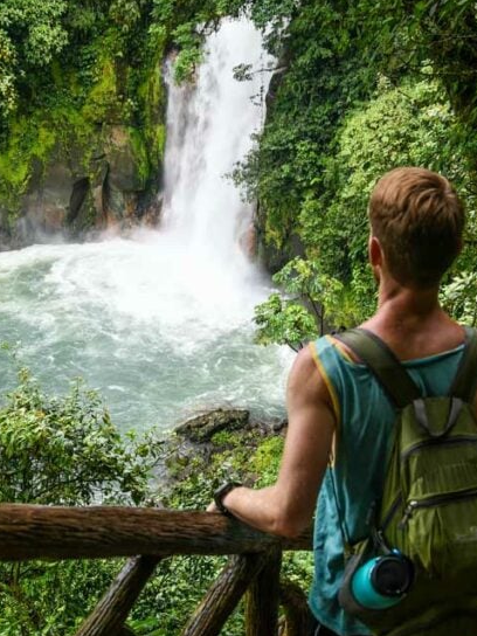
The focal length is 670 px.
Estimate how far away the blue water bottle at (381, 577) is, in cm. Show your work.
Opposite edges: (349, 581), (412, 580)
Actual size ≈ 11.9 cm
Size in the image = √((412 - 349)² + (581 - 580)²) = 63 px
Depth = focal length · actual size / size in the image = 670 · 11.9 / 63 = 126.6 cm
